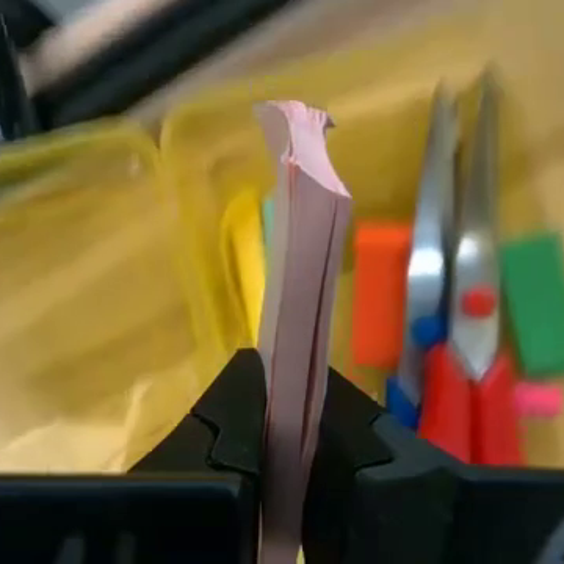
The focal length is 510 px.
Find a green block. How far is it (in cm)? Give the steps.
Location: (541, 303)
Opposite edges: (524, 236), (558, 375)
Size in the image = √((558 - 524)² + (375 - 236)²) = 143 px
Real size ≈ 4.7 cm
Depth = focal length × real size / size in the image = 510 × 4.7 / 143 = 16.8 cm
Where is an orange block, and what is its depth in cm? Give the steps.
Location: (383, 293)
Opposite edges: (376, 368), (382, 221)
Size in the image = √((382 - 376)² + (368 - 221)²) = 147 px
Real size ≈ 5.2 cm
Depth = focal length × real size / size in the image = 510 × 5.2 / 147 = 18.0 cm
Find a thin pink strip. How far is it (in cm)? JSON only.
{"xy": [301, 298], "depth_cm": 7.0}
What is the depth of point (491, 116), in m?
0.173
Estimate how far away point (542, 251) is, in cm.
16.9
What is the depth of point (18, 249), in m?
0.207
